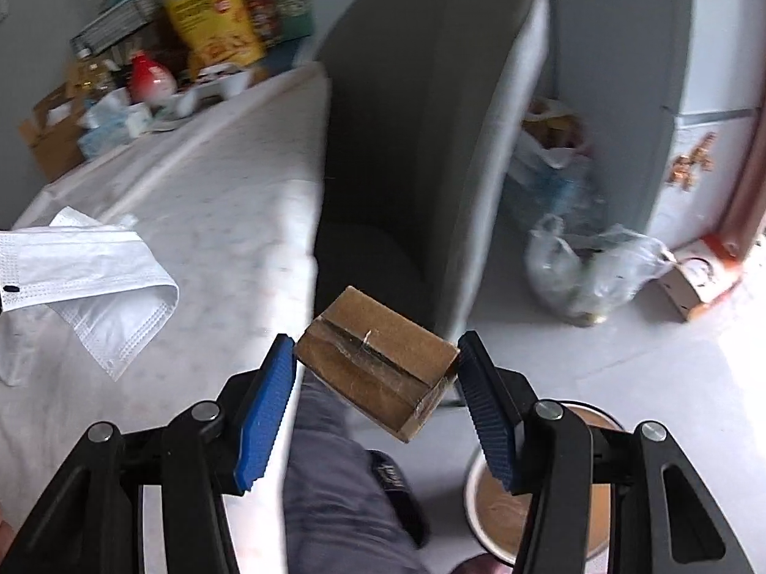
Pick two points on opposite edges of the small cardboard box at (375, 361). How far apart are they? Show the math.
Physical span ≈ 3.1 cm
Endpoints: (348, 401), (406, 318)
Span in pixels = √((406 - 348)² + (401 - 318)²) = 101 px
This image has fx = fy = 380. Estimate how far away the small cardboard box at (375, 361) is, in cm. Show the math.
Distance from the camera = focal length × physical span / span in pixels = 380 × 3.1 / 101 = 11.7 cm
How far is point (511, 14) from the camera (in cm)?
28.8
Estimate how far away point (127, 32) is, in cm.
71.9
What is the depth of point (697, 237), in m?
0.882
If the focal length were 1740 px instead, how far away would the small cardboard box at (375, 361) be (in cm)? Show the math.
Distance from the camera = focal length × physical span / span in pixels = 1740 × 3.1 / 101 = 53.4 cm
